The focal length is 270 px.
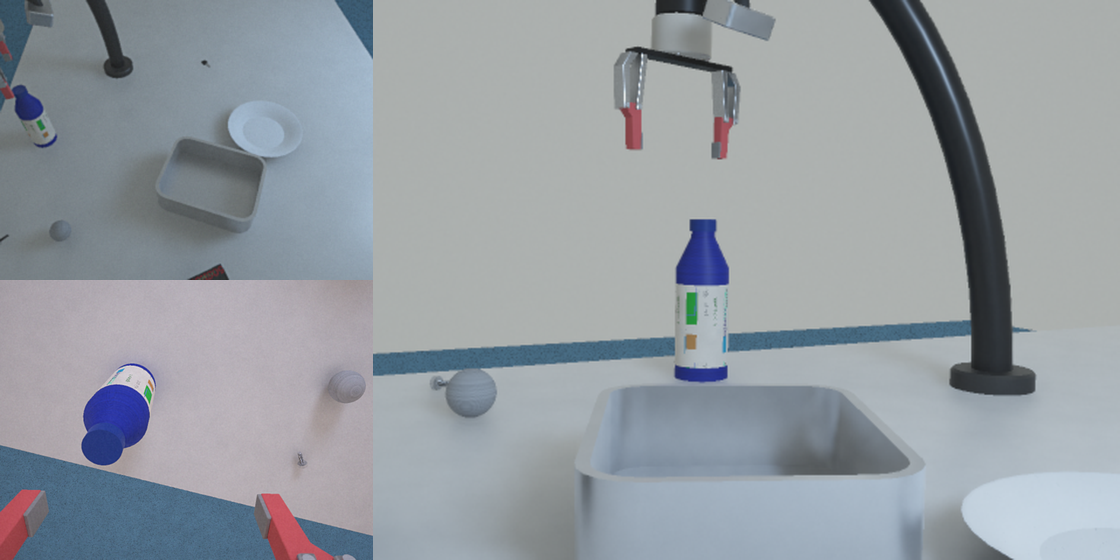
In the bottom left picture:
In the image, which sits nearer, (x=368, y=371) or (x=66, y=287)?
(x=66, y=287)

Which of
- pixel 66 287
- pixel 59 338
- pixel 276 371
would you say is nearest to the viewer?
pixel 66 287

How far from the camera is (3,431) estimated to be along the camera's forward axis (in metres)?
0.38

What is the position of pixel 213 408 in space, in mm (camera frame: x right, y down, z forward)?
(37, -17, 380)

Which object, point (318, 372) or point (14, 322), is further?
point (318, 372)

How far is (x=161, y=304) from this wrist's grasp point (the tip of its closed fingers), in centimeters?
26.2

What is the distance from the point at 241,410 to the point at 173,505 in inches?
35.62

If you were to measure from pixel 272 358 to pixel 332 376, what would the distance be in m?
0.09

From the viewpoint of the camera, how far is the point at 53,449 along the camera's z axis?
0.39 meters

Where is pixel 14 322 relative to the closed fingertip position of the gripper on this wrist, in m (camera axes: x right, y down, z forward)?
(-0.190, -0.159, 0.189)

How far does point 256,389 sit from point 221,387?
0.05 meters

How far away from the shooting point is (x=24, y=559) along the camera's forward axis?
1269 mm

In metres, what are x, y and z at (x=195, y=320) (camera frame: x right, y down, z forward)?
(0.010, -0.123, 0.335)

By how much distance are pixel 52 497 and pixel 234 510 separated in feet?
2.58

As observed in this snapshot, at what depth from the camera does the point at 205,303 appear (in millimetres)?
328

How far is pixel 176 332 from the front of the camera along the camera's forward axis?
33.9cm

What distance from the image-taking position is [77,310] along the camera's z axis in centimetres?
32.5

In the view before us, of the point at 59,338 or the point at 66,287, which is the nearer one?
the point at 66,287

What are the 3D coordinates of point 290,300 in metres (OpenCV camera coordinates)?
(0.127, -0.146, 0.331)

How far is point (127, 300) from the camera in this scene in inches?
12.71

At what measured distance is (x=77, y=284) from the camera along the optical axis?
1.030 ft

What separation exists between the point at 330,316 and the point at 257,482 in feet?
0.84

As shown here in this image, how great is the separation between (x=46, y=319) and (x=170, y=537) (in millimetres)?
1150

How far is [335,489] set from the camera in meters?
0.45

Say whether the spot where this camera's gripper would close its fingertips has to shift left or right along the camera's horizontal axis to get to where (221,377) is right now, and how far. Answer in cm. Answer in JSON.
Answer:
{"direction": "right", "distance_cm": 6.4}

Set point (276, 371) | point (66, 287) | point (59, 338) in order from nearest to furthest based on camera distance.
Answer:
1. point (66, 287)
2. point (59, 338)
3. point (276, 371)
